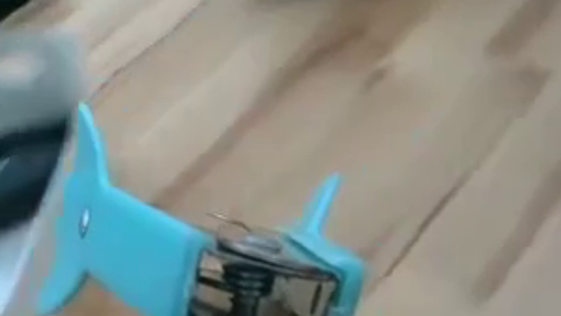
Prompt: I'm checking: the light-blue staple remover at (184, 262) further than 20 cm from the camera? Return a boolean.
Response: false

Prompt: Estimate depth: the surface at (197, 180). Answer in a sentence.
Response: Measured from the camera, the surface at (197, 180) is 38.1 cm away.

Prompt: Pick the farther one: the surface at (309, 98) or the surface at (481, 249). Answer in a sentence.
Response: Comparing how far the surface at (309, 98) and the surface at (481, 249) are from the camera, the farther is the surface at (309, 98).

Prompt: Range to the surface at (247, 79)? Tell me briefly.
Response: The camera depth at the surface at (247, 79) is 43.7 cm.

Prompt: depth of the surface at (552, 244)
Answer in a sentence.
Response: Seen from the camera, the surface at (552, 244) lies at a depth of 35.0 cm.

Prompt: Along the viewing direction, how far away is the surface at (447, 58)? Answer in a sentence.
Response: The surface at (447, 58) has a depth from the camera of 41.8 cm.

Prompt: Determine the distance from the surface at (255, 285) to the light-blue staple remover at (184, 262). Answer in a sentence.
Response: The distance of the surface at (255, 285) from the light-blue staple remover at (184, 262) is about 1.0 cm.

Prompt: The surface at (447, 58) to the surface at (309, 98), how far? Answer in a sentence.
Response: The 3D distance between the surface at (447, 58) and the surface at (309, 98) comes to 9.4 cm.

